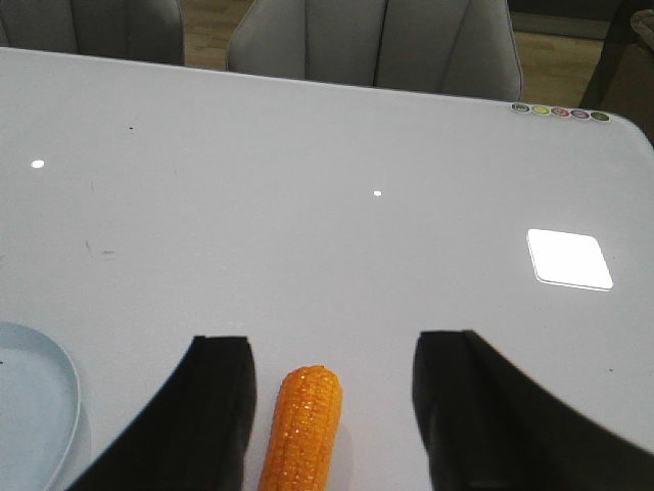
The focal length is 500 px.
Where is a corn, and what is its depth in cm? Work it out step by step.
Pixel: (308, 409)
Endpoints: (273, 425), (334, 437)
Size in the image = √((334 − 273)² + (437 − 425)²) = 62 px
Real size ≈ 3.9 cm
Distance from the camera = focal length × real size / size in the image = 500 × 3.9 / 62 = 31.5 cm
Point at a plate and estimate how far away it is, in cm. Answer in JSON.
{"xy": [39, 384], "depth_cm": 37.1}
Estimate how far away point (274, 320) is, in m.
0.426
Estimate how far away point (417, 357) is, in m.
0.109
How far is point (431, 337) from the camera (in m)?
0.110
